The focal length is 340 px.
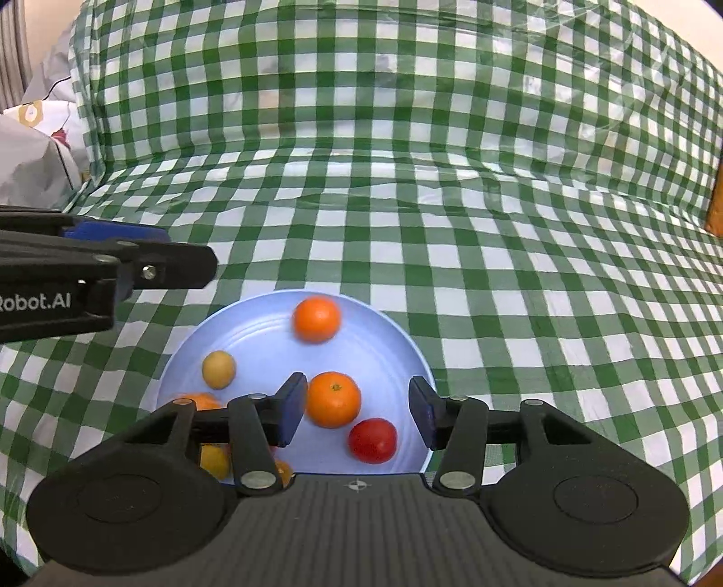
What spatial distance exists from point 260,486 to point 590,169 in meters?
0.684

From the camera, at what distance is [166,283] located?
0.365ft

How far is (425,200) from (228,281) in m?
0.257

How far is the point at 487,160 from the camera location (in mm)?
502

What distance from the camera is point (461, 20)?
0.370 meters

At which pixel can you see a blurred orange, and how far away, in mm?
(316,319), 254 mm

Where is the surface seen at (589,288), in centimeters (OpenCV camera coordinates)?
(26.4, -1.5, 32.2)

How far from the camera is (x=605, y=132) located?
17.23 inches

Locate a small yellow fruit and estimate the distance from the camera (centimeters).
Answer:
[218, 370], 23.1 centimeters

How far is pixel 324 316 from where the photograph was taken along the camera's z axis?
0.836 feet

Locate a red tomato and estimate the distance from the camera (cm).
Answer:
(373, 440), 19.8 cm

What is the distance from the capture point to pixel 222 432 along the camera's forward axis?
0.269 feet

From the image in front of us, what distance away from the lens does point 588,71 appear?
38.1 centimetres

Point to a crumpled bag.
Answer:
[36, 153]

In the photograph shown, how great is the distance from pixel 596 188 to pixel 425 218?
1.295 ft

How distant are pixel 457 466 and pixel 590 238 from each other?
1.562 feet

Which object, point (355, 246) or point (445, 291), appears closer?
point (445, 291)

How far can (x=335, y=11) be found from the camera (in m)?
0.368

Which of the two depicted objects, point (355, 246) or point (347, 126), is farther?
point (347, 126)

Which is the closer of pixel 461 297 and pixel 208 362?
pixel 208 362

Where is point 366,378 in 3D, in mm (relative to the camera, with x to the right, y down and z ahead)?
(5, 57, 251)

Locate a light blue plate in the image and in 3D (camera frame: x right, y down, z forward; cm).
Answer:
(388, 343), at (2.2, 3.2, 25.8)
